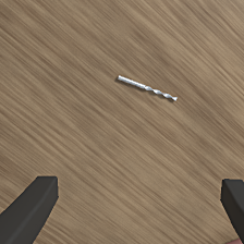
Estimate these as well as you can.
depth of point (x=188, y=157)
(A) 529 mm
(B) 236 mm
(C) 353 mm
(B)
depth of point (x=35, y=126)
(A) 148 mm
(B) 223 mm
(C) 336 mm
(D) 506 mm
(B)
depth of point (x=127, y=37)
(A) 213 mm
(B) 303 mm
(A)
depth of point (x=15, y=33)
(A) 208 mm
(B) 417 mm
(A)
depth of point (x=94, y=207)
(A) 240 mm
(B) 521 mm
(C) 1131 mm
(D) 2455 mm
(A)
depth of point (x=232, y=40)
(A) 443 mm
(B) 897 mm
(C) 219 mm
(C)
